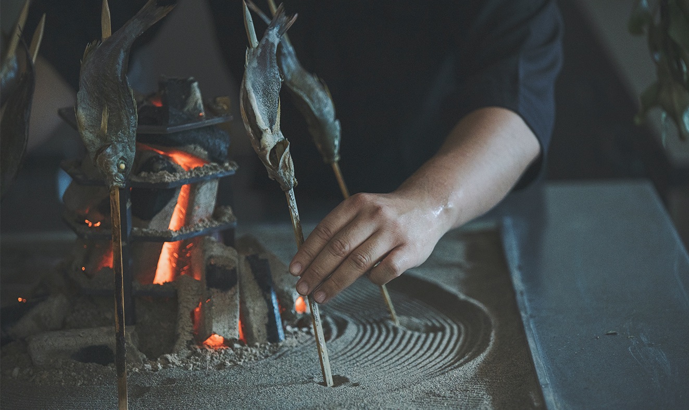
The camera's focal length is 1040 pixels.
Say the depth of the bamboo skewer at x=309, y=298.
Approximately 104.5 cm.
